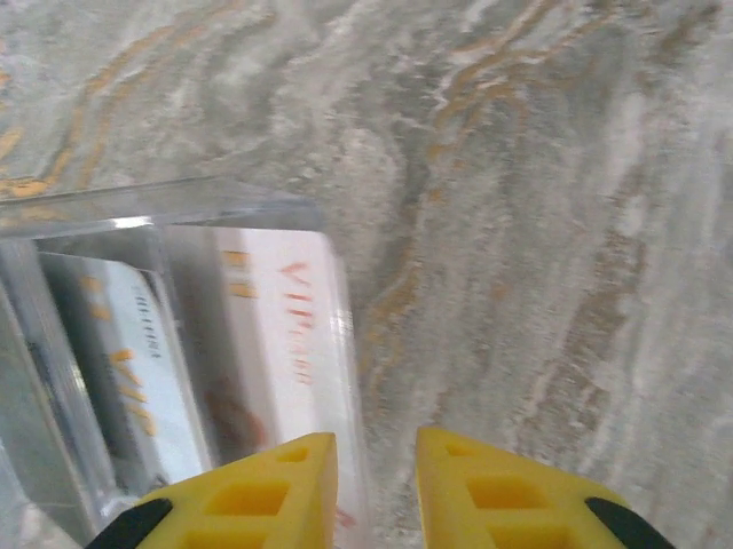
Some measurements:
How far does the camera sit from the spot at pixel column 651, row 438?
roughly 22.3cm
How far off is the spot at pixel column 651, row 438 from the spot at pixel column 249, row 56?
roughly 24.9cm
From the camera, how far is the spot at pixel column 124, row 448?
roughly 13.0cm
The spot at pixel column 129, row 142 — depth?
roughly 13.6cm
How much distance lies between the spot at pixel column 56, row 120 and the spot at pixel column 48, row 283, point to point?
roughly 4.9cm
